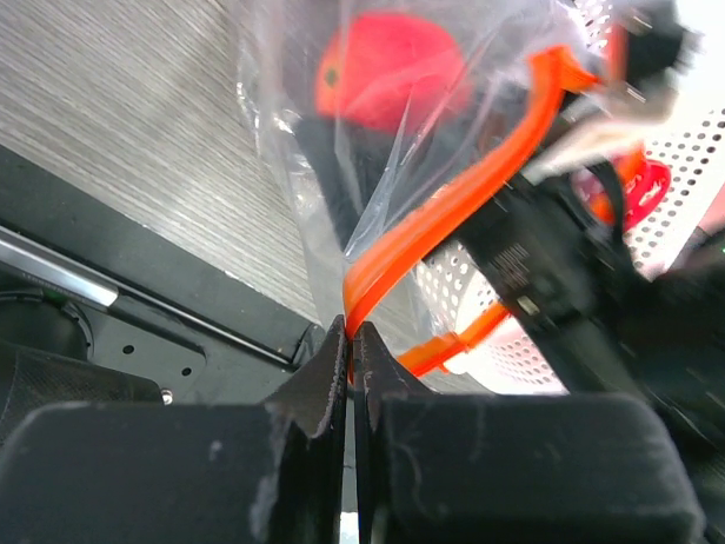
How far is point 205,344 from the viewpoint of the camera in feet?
1.01

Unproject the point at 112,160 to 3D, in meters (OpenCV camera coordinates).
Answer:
(-0.130, -0.058, 0.238)

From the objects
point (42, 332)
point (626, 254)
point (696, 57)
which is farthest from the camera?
point (42, 332)

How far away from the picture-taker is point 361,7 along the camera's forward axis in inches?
10.55

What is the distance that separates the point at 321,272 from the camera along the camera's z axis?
1.091 ft

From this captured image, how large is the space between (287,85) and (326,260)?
120 mm

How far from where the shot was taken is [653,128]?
14.3 cm

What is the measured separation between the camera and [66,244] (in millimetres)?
250

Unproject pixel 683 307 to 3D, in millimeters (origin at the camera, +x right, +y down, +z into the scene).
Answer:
(99, 11, 141)

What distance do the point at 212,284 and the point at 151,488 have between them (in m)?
0.28

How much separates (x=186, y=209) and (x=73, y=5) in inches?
4.22

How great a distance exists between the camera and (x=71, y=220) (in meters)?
0.24

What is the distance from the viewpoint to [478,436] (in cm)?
3.3

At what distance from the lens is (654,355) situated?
149 millimetres

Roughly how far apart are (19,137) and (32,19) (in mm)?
52

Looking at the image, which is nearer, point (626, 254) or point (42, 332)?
point (626, 254)

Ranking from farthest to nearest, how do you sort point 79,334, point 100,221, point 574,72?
point 100,221, point 79,334, point 574,72

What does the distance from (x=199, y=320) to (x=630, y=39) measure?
276 millimetres

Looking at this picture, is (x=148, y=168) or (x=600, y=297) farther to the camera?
(x=148, y=168)

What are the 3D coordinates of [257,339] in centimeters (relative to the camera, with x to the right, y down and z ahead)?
(-7.9, 5.1, 34.7)

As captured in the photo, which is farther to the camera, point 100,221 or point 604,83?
point 100,221

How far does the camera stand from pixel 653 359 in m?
0.15

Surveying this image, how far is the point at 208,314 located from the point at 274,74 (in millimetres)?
161
